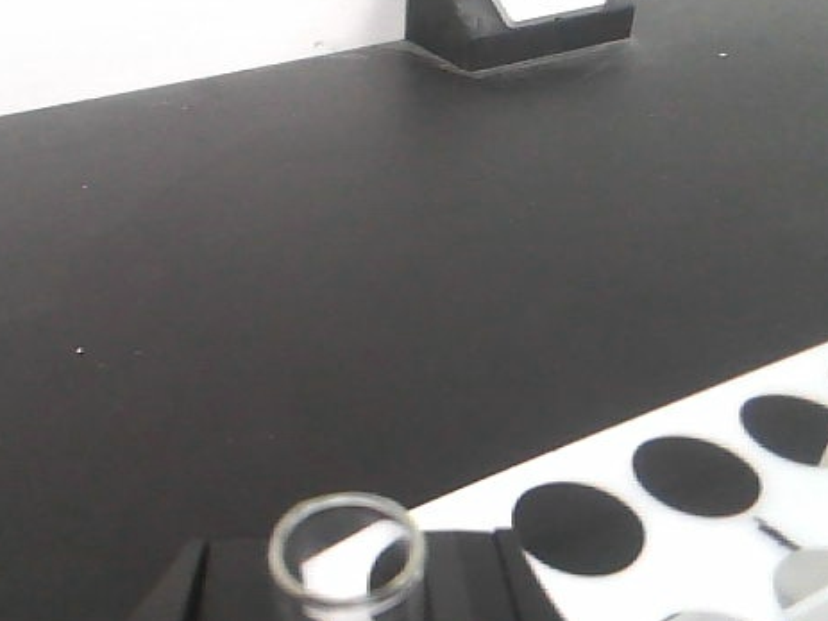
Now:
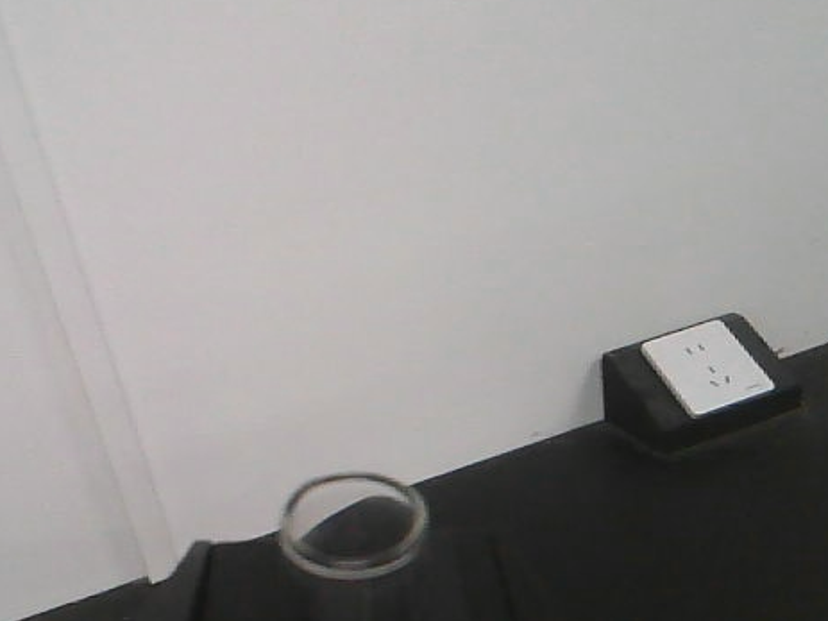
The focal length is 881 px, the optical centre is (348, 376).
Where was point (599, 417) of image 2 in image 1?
[399, 35]
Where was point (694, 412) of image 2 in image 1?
[511, 19]
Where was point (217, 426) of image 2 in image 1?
out of view
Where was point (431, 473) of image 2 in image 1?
[182, 77]
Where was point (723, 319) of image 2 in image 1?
out of view
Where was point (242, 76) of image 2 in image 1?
out of view
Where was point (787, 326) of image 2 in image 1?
out of view
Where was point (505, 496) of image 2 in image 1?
[273, 103]
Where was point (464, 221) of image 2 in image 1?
out of view
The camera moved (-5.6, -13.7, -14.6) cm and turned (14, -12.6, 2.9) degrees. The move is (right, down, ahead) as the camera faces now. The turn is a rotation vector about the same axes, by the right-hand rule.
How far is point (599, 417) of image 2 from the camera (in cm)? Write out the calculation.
Match in image 1: (399, 35)
Lens distortion: small
With the camera's turn undone = (399, 35) rotated by (-14, 12.6, -2.9) degrees = (579, 252)
Parallax in y = 252 - 417 = -165 px
Pixels from centre = 252 - 376 = -124 px
Depth = (focal length * move down - pixels from centre * move ahead) / parallax = (881 * (-13.7) - (-124) * (-14.6)) / (-165) = (-12069.7 - 1810.4) / (-165) = -13880.1 / (-165) = 84.1 cm
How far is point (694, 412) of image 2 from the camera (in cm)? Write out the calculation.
Match in image 1: (511, 19)
Lens distortion: small
With the camera's turn undone = (511, 19) rotated by (-14, 12.6, -2.9) degrees = (692, 225)
Parallax in y = 225 - 412 = -187 px
Pixels from centre = 225 - 376 = -151 px
Depth = (focal length * move down - pixels from centre * move ahead) / parallax = (881 * (-13.7) - (-151) * (-14.6)) / (-187) = (-12069.7 - 2204.6) / (-187) = -14274.3 / (-187) = 76.3 cm
